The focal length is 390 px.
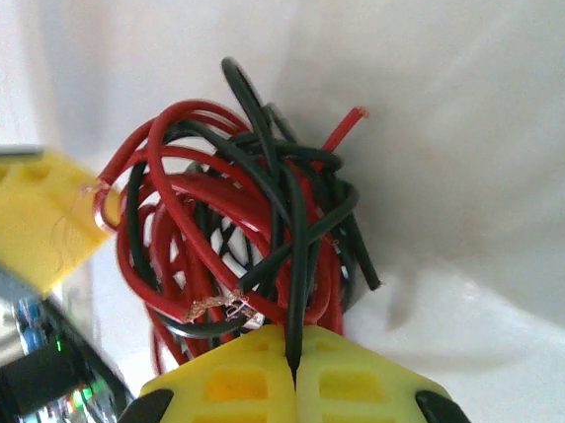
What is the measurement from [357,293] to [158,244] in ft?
0.218

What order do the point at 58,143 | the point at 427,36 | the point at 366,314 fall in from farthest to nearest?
the point at 58,143 > the point at 366,314 > the point at 427,36

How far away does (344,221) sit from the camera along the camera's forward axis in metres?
0.109

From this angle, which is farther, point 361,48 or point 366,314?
point 366,314

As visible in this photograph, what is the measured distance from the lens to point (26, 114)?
32.8cm

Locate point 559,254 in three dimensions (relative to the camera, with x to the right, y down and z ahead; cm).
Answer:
(6.3, 1.0, 8.6)

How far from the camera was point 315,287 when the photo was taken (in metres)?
0.110

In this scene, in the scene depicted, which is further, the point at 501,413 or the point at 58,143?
the point at 58,143

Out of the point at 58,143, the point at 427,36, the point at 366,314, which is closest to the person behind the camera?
the point at 427,36

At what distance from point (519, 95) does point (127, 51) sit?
6.83 inches

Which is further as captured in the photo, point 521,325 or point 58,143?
point 58,143

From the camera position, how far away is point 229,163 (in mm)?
105

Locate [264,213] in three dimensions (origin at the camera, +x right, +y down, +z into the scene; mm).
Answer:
(-5, 0, 99)

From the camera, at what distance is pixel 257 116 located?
10.2cm

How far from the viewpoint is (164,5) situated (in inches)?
6.28

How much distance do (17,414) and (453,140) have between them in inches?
17.03

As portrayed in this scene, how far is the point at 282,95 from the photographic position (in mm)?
129

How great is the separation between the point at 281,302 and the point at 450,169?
5.5 centimetres

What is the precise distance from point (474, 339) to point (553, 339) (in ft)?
0.063

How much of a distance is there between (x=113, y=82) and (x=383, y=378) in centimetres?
20.2

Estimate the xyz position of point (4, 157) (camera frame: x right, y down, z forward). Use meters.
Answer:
(-0.098, -0.019, 0.136)

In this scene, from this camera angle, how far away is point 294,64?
122 millimetres

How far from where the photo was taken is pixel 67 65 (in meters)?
0.242
